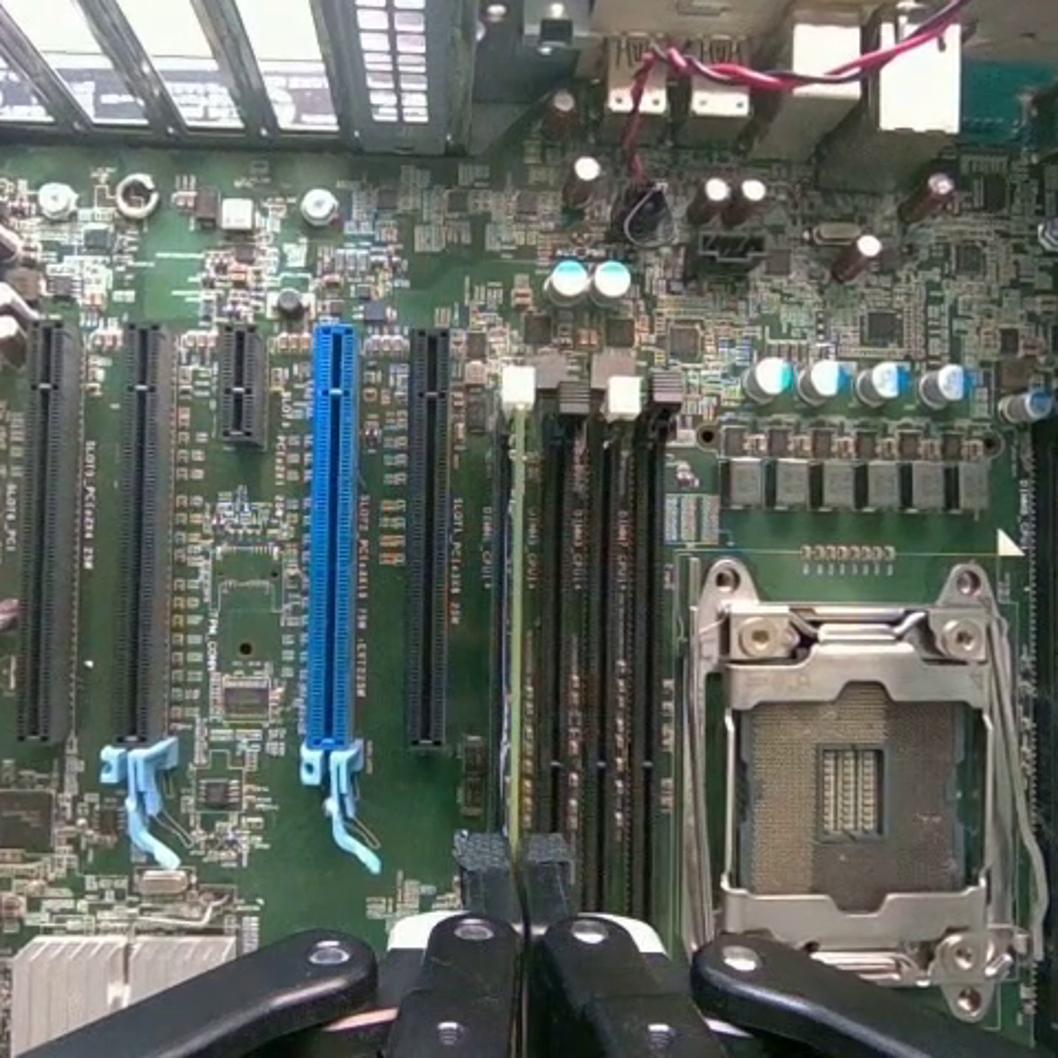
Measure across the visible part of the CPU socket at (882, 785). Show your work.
Physical span ≈ 6.7 cm
Edges: (726, 806), (1019, 768)
Apparent span = √((1019 - 726)² + (806 - 768)²) = 295 px
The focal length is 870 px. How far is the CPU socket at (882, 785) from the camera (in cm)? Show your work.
Depth = focal length · physical span / apparent span = 870 · 6.7 / 295 = 19.8 cm
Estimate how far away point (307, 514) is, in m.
0.195
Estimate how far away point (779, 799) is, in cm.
19.4
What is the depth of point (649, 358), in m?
0.200
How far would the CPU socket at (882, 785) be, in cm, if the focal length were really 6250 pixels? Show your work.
Depth = focal length · physical span / apparent span = 6250 · 6.7 / 295 = 141.9 cm
